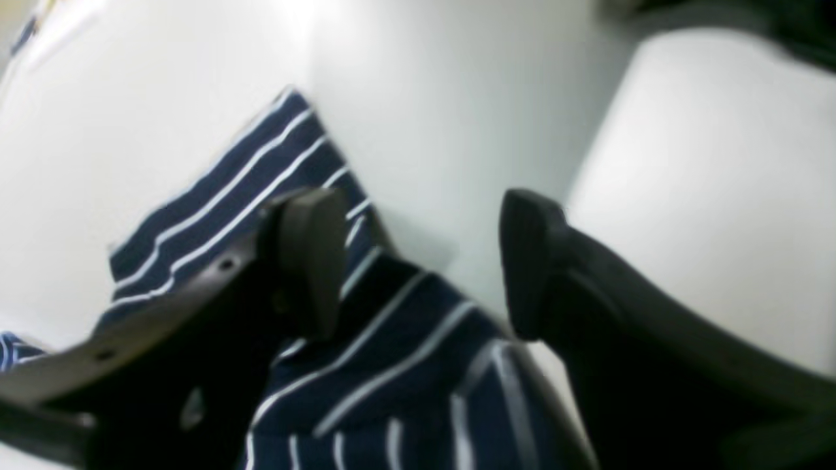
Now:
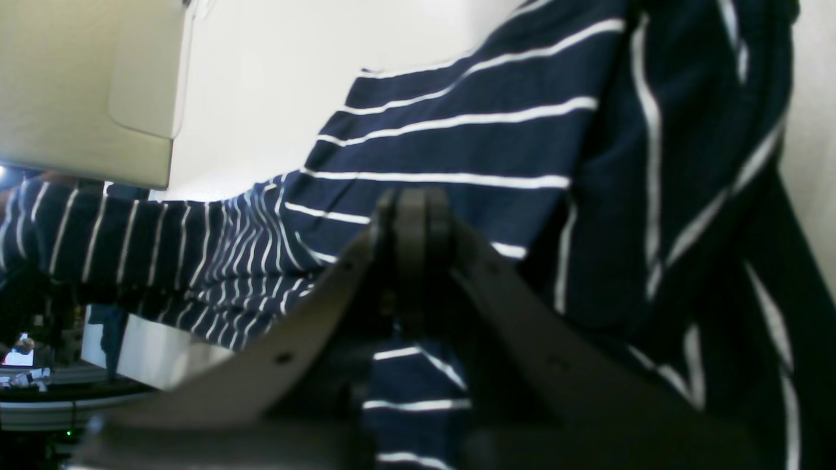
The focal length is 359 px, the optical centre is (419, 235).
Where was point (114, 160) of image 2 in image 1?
out of view
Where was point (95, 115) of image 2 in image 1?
out of view
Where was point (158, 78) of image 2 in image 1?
out of view
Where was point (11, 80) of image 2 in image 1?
out of view
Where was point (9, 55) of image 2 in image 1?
out of view
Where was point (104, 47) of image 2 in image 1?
out of view
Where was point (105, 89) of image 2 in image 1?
out of view
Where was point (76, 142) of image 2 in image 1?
out of view
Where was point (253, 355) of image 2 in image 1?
on the gripper
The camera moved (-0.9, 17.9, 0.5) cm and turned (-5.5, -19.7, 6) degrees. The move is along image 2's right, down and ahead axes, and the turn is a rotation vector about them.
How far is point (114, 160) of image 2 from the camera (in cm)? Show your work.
Same point in image 1: out of view, so can't triangulate
Depth by eye ~ 64.5 cm
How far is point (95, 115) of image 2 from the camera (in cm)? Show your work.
Same point in image 1: out of view, so can't triangulate
Depth by eye ~ 63.3 cm
